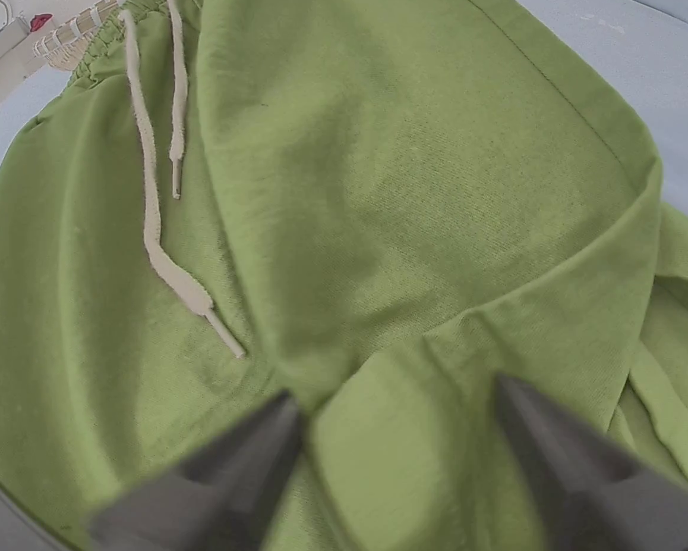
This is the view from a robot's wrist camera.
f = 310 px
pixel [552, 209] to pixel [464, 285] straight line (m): 0.039
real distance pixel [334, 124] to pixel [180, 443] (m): 0.121
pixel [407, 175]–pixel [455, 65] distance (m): 0.052
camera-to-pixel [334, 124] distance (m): 0.102
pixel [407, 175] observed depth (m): 0.098
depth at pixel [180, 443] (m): 0.093
